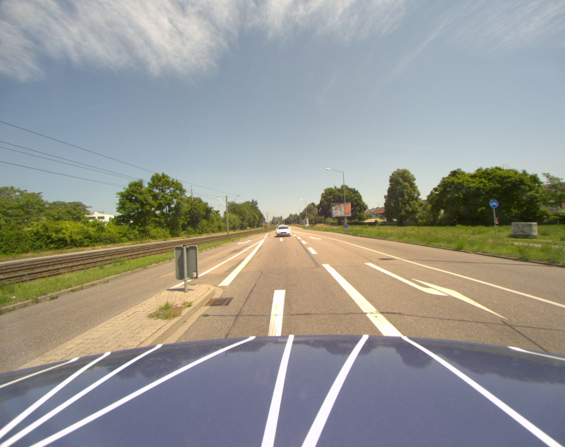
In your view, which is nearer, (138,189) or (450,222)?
(138,189)

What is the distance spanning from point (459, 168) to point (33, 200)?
101897 millimetres

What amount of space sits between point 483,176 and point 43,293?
49792 mm

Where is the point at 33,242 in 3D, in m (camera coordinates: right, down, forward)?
(-21.66, 1.65, 20.18)

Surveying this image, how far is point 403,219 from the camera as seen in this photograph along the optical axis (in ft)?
174

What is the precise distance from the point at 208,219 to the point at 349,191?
47.5 meters

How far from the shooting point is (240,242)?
79.7 feet

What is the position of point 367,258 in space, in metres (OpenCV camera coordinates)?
(3.97, 1.61, 9.94)

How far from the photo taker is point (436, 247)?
488 inches

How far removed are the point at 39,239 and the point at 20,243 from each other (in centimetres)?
131

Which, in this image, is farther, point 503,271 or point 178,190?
point 178,190

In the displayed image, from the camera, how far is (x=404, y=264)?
8179 mm

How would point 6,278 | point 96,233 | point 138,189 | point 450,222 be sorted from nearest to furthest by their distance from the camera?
1. point 6,278
2. point 96,233
3. point 138,189
4. point 450,222

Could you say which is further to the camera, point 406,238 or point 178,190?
point 178,190

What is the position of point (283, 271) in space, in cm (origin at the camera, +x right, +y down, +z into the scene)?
(5, 171, 773)

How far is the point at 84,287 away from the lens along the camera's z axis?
700 centimetres

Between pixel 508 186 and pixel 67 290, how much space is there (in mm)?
48206

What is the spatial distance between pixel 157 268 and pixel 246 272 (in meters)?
5.12

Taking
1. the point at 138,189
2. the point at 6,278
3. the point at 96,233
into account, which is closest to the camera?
the point at 6,278

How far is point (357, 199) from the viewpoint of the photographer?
74.0 metres

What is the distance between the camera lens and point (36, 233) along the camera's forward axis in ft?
66.8

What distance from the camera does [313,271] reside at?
25.2ft

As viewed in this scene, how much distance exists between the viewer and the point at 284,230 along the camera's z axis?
28.0m
